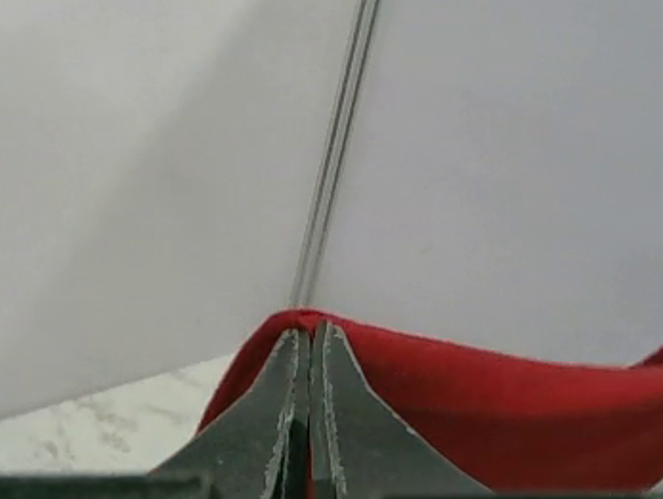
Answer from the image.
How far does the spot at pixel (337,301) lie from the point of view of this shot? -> I'd say 132.1 cm.
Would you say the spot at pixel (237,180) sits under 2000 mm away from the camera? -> Yes.
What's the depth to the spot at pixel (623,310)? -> The spot at pixel (623,310) sits about 95.9 cm away.
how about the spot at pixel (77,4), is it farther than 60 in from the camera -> No.
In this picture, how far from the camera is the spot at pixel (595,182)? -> 96.6 cm.
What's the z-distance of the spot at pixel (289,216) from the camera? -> 125.6 cm, roughly.
